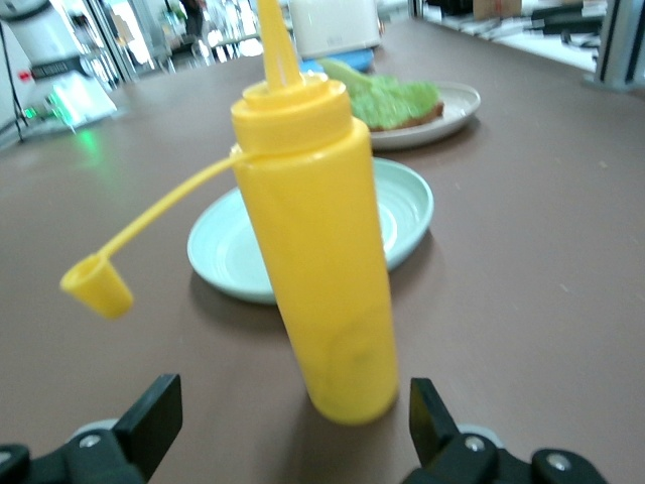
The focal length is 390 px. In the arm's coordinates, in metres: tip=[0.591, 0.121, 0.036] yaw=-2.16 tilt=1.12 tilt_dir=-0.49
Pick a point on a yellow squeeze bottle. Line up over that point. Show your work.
Yellow squeeze bottle: at (315, 246)
Going straight down, the gripper lands at: (319, 437)
Gap right in the picture ≈ 0.022 m
Gap up in the picture ≈ -0.001 m
Picture right, in the arm's axes = (cos(yaw), sin(yaw)) = (cos(-2.16), sin(-2.16)) = (-0.556, -0.831)
Picture up, in the arm's axes = (-sin(yaw), cos(yaw)) = (0.831, -0.556)
Move = gap right × picture right + gap up × picture up = 0.022 × (-0.556, -0.831) + (-0.001) × (0.831, -0.556) = (-0.013, -0.018) m
Goal = tip + move = (0.591, 0.121) + (-0.013, -0.018) = (0.578, 0.103) m
Length of the move = √((-0.013)² + (-0.018)²) = 0.022 m
Lined up to begin with (within 0.02 m)? 0.022 ≥ 0.02, so no
